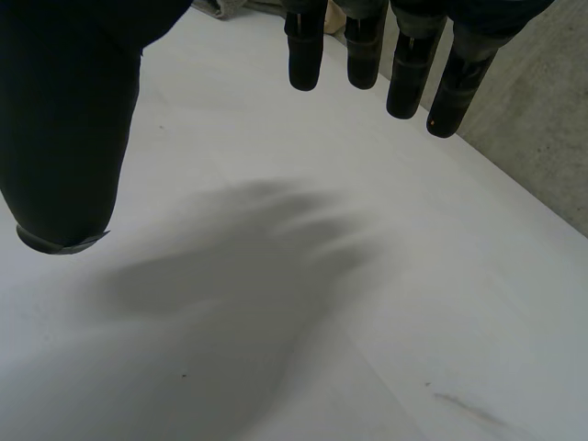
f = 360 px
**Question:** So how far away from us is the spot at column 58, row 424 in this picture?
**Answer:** I'd estimate 10.1 cm.

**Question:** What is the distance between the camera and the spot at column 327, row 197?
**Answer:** The spot at column 327, row 197 sits about 25.7 cm away.

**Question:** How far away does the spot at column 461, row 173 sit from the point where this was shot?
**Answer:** That's 45.8 cm.

